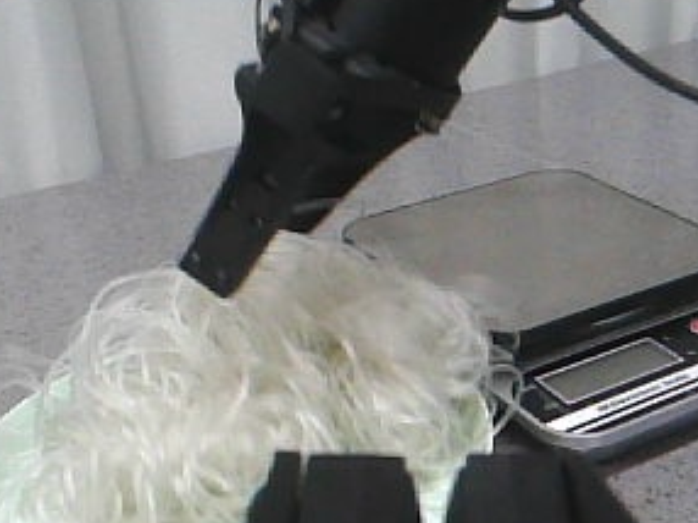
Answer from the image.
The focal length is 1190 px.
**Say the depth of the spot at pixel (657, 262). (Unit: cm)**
It's about 49.4 centimetres away.

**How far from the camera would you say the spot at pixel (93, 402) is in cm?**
The camera is 40.5 centimetres from the spot at pixel (93, 402).

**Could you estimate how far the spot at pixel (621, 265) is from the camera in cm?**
It's about 49.5 centimetres away.

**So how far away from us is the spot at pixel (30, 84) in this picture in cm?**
About 73.8 centimetres.

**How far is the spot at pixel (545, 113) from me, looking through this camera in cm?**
Somewhere near 82.2 centimetres.

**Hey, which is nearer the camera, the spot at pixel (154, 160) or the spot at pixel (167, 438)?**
The spot at pixel (167, 438), it seems.

